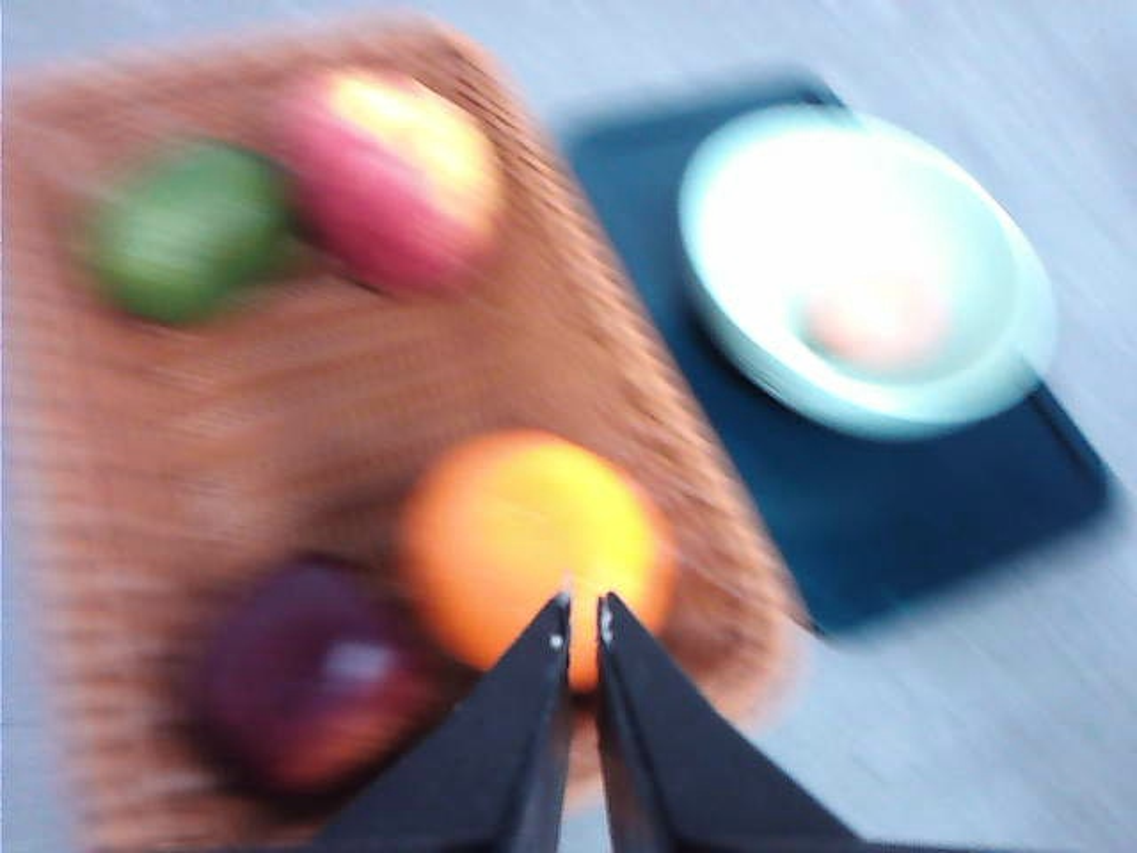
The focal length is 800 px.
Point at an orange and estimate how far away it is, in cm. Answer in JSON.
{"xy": [519, 519], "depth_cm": 23.7}
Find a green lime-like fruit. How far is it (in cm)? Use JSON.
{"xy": [196, 226], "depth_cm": 28.2}
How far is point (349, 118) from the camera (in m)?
0.287
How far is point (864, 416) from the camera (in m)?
0.307
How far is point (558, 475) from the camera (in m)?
0.246
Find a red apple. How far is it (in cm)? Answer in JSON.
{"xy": [397, 169], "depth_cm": 28.3}
